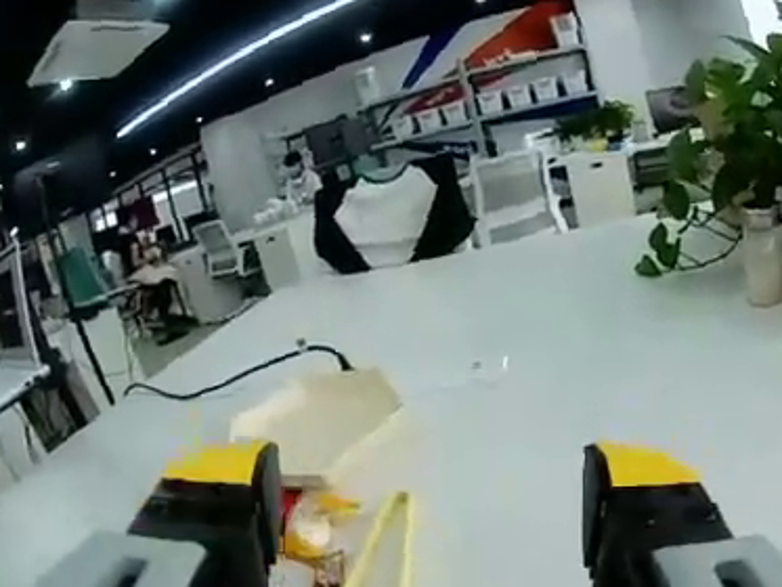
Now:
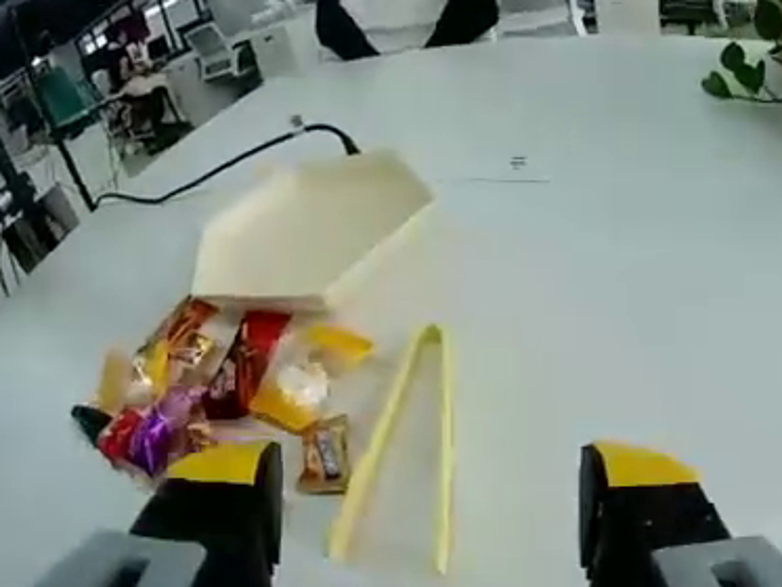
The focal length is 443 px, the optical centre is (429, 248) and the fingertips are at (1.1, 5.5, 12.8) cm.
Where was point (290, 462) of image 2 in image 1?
[302, 578]
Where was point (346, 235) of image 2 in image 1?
[340, 432]
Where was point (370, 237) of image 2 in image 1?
[357, 434]
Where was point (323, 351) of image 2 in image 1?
[326, 510]
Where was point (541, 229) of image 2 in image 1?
[487, 419]
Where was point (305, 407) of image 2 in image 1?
[314, 545]
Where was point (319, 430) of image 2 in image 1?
[325, 560]
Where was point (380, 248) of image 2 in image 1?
[365, 441]
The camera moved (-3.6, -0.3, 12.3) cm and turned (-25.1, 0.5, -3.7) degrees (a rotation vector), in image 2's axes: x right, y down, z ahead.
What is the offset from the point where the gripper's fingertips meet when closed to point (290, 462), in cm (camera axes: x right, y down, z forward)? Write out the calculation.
Same point in image 1: (302, 578)
Lens distortion: too large to triangulate
Depth ≈ 20.6 cm
Right of the camera ≈ -7.4 cm
Down from the camera ≈ 11.3 cm
From the fingertips = (right, down, depth) - fingertips = (-7.4, 11.3, 20.6) - (1.1, 5.5, 12.8) = (-8.5, 5.8, 7.8) cm
If I closed now, would that point be between the fingertips? no
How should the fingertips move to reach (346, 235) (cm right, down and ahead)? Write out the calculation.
Same point in image 1: (340, 432)
Lens distortion: too large to triangulate
Depth ≈ 35.3 cm
Right of the camera = (x - centre x) × depth / focal length = (346 - 429) × 35.3 / 443 = -6.6 cm
Down from the camera = (y - centre y) × depth / focal length = (235 - 248) × 35.3 / 443 = -1.0 cm
From the fingertips = (right, down, depth) - fingertips = (-6.6, -1.0, 35.3) - (1.1, 5.5, 12.8) = (-7.7, -6.5, 22.5) cm
If I closed now, would that point be between the fingertips? no
